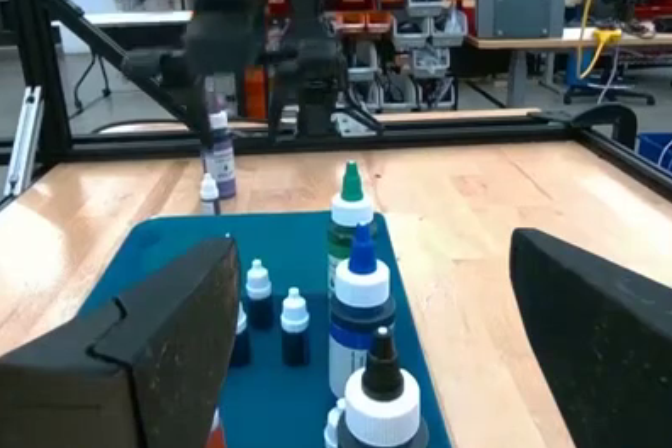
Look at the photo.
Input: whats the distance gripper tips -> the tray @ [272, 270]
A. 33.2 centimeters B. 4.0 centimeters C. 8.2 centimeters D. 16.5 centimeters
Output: A. 33.2 centimeters
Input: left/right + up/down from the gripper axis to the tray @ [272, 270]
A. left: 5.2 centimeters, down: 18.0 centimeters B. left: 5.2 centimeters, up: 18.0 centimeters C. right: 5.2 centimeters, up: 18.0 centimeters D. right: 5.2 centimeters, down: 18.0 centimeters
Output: A. left: 5.2 centimeters, down: 18.0 centimeters
